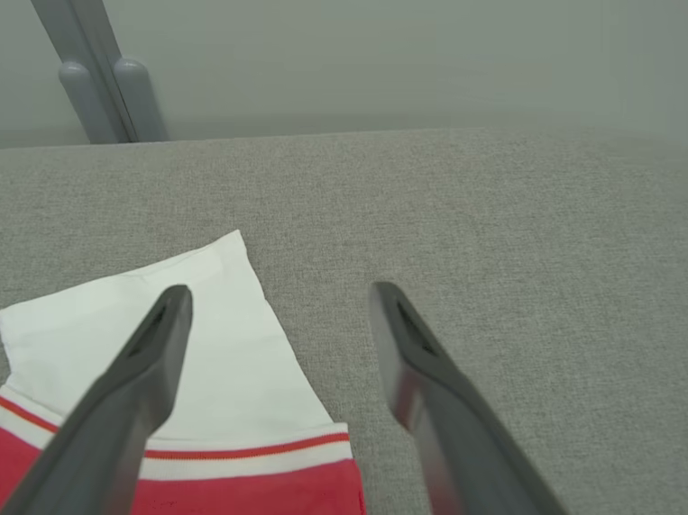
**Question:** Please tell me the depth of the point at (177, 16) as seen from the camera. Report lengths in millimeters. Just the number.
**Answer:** 461

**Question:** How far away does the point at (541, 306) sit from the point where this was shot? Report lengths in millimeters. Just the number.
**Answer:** 263

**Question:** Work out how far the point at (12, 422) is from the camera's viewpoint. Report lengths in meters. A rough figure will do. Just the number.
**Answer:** 0.18

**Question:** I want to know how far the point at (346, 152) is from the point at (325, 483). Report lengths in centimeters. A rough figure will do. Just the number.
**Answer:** 21

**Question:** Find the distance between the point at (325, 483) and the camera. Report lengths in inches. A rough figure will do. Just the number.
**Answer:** 8

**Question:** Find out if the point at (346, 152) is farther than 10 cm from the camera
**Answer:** yes

